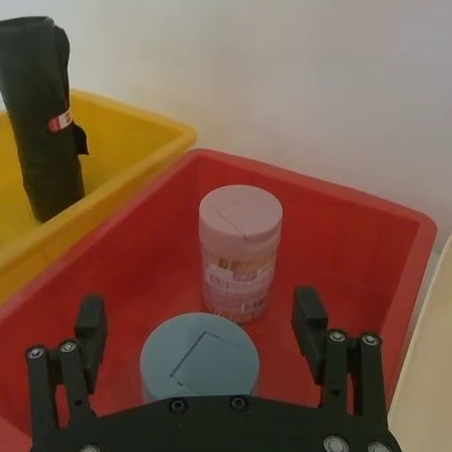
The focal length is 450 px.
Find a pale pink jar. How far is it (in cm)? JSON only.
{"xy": [242, 249], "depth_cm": 25.0}
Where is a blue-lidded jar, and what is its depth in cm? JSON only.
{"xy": [198, 356], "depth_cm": 18.4}
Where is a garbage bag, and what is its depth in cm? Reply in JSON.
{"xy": [38, 113], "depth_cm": 32.3}
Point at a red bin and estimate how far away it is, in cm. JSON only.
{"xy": [103, 278], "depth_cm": 28.1}
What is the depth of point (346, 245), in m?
0.31
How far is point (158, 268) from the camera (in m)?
0.33
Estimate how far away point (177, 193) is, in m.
0.33
